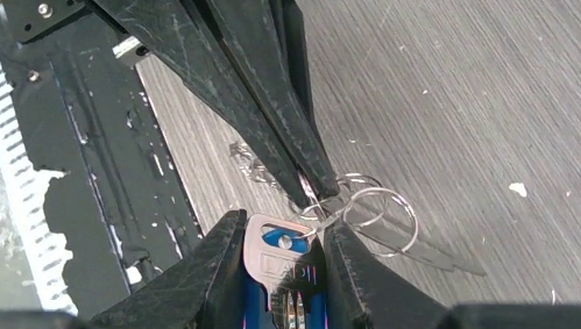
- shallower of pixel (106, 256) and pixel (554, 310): pixel (554, 310)
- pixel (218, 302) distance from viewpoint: 8.8 centimeters
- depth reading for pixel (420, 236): 30.6 centimeters
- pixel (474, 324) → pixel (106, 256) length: 34.7 centimeters
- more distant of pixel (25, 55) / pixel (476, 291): pixel (25, 55)
